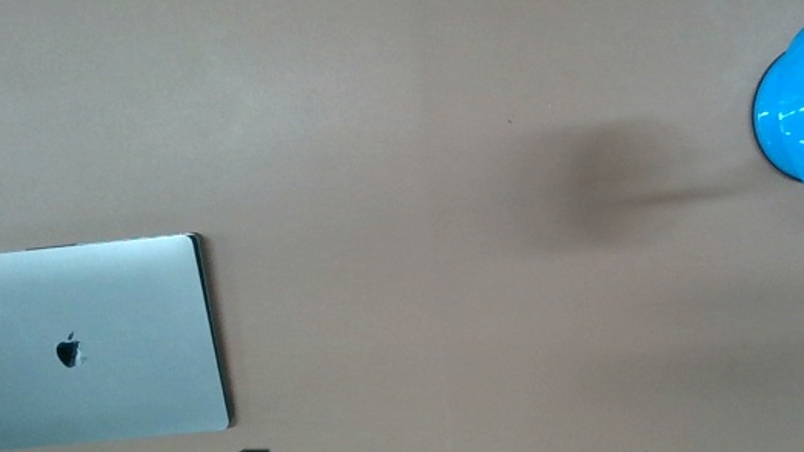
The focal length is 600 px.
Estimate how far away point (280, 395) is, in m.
0.632
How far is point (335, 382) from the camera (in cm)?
63.0
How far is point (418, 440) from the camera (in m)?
0.637
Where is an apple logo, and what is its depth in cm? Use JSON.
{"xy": [68, 351], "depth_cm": 61.7}
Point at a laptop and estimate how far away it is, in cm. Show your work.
Pixel: (106, 351)
Edges: (94, 245), (113, 438)
Size in the image = sqrt((113 - 94)^2 + (438 - 245)^2) = 194 px
Real size ≈ 20.9 cm
Depth = focal length * real size / size in the image = 600 * 20.9 / 194 = 64.6 cm
